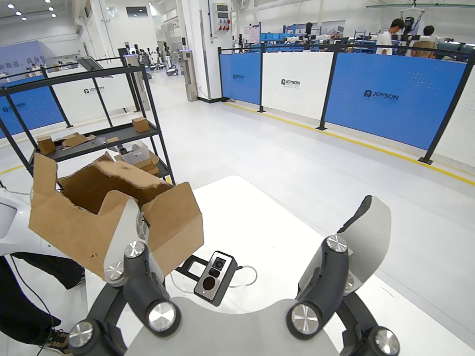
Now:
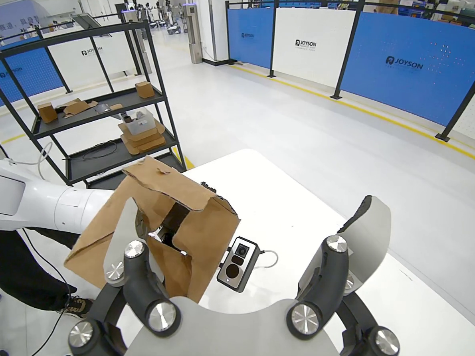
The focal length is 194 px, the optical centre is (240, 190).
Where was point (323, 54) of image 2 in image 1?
[307, 91]
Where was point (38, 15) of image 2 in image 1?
[44, 55]
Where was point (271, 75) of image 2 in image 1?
[261, 110]
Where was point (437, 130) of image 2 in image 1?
[420, 154]
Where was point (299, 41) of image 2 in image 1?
[285, 80]
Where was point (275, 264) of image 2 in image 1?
[254, 281]
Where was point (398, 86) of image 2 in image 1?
[378, 116]
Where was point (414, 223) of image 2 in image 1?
[405, 244]
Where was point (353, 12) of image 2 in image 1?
[331, 53]
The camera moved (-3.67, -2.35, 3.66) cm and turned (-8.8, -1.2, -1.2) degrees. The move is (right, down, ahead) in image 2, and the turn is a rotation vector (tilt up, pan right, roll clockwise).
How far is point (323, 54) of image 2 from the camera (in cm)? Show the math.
Same point in image 1: (307, 91)
Lens distortion: too large to triangulate
Estimated depth ≈ 264.5 cm
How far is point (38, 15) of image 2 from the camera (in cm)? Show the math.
Same point in image 1: (44, 55)
Lens distortion: too large to triangulate
Estimated depth ≈ 323.5 cm
